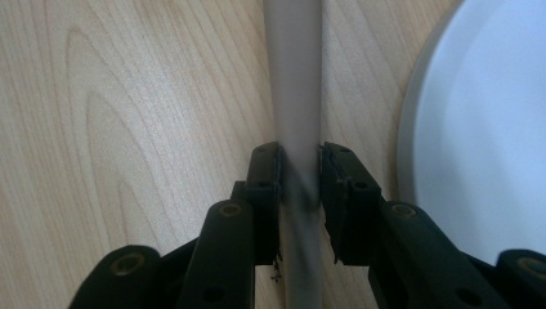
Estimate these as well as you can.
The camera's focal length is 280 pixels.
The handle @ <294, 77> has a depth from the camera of 8.8 centimetres.
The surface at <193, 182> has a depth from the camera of 12.1 centimetres.
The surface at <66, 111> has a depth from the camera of 11.9 centimetres.
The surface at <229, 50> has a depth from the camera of 12.5 centimetres.
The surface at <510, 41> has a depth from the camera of 11.5 centimetres.
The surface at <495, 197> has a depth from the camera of 11.5 centimetres.
